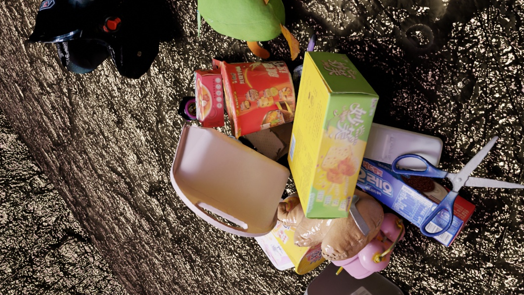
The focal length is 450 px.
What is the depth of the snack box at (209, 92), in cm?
91.7
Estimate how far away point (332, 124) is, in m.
0.651
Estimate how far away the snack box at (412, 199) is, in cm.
70.7
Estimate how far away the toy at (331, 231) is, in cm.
77.9
